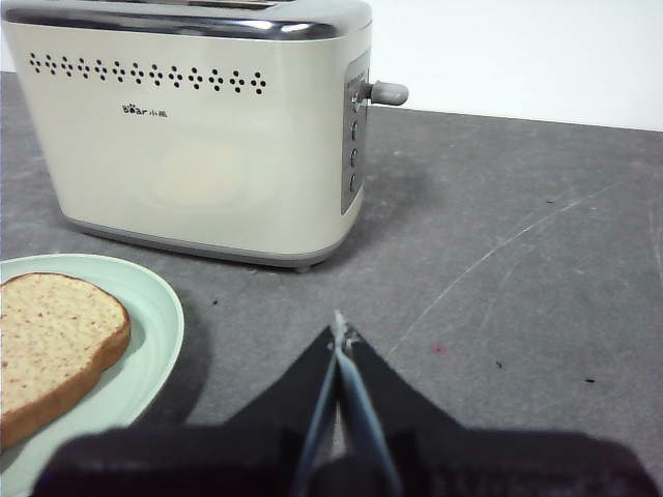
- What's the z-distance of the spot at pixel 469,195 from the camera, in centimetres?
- Approximately 49cm.
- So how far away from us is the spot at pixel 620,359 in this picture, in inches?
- 12in.
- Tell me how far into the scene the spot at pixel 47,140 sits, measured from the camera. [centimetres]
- Maybe 34cm.
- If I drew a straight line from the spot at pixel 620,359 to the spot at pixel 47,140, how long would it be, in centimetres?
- Looks like 42cm.
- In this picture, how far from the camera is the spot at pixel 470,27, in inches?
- Approximately 26in.
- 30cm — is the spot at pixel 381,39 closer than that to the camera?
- no
